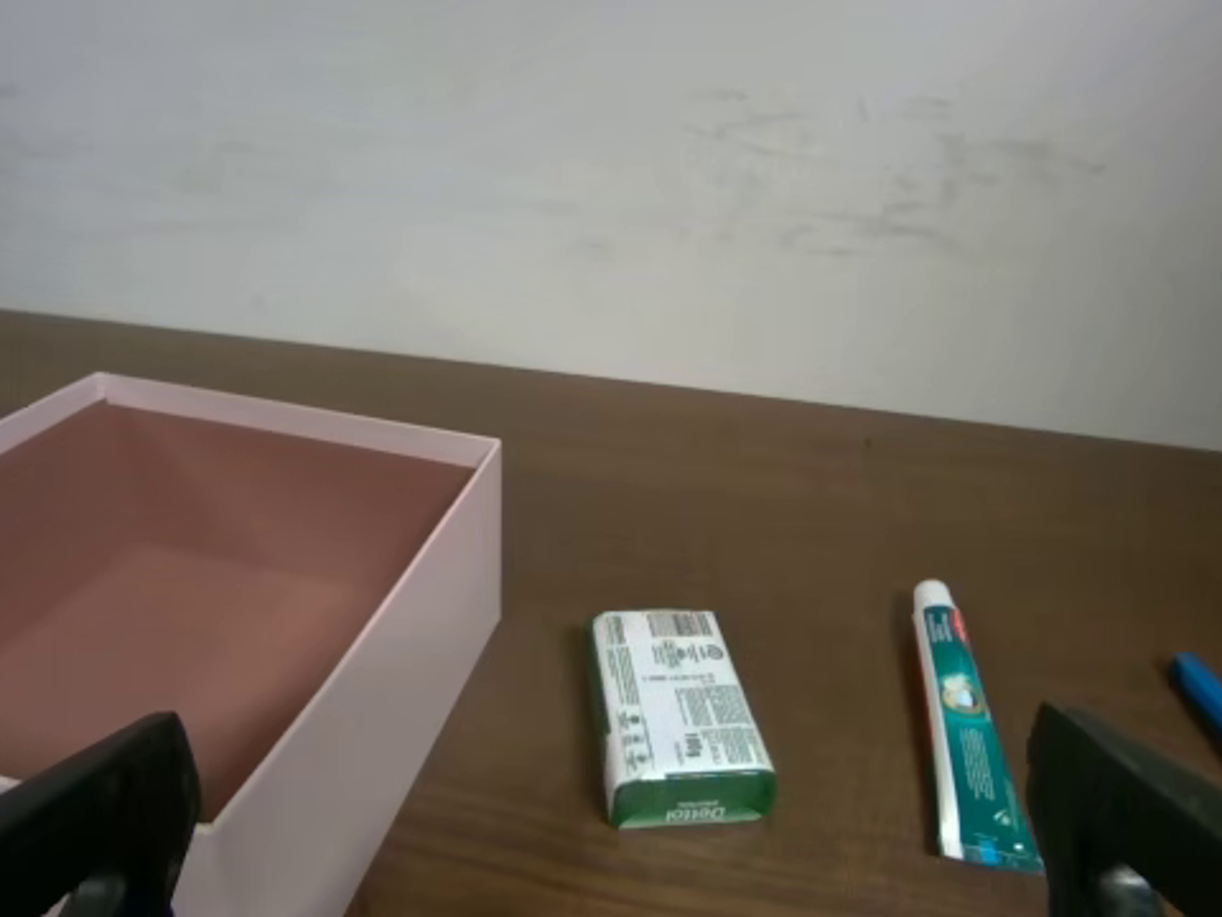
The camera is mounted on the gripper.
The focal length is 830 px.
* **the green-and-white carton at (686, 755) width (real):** 53 millimeters
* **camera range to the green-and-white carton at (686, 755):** 281 millimeters
